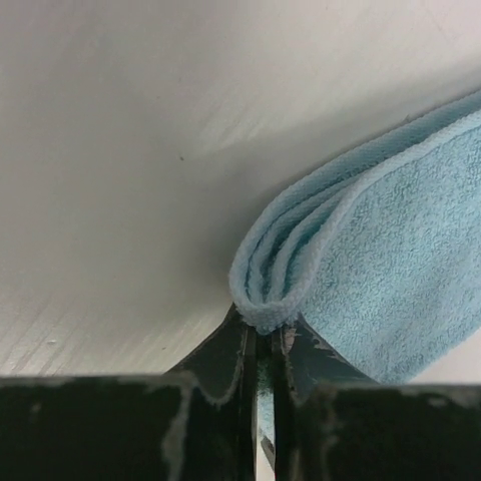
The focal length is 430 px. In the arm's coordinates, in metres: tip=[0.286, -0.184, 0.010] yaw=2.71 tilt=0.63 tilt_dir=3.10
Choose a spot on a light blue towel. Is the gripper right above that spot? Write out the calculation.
Light blue towel: pixel (461, 190)
Spot straight below the gripper: (259, 289)
Offset right in the picture ≈ 0.087 m
Offset up in the picture ≈ 0.017 m
Picture right, in the arm's axes = (cos(yaw), sin(yaw)) = (cos(2.71), sin(2.71)) = (-0.908, 0.418)
Picture up, in the arm's axes = (-sin(yaw), cos(yaw)) = (-0.418, -0.908)
Move = offset right × picture right + offset up × picture up = 0.087 × (-0.908, 0.418) + 0.017 × (-0.418, -0.908) = (-0.086, 0.021) m
Target = tip + move = (0.286, -0.184) + (-0.086, 0.021) = (0.200, -0.163) m
Length of the move = √((-0.086)² + 0.021²) = 0.089 m
Lined up (within 0.02 m)? 0.089 ≥ 0.02, so no
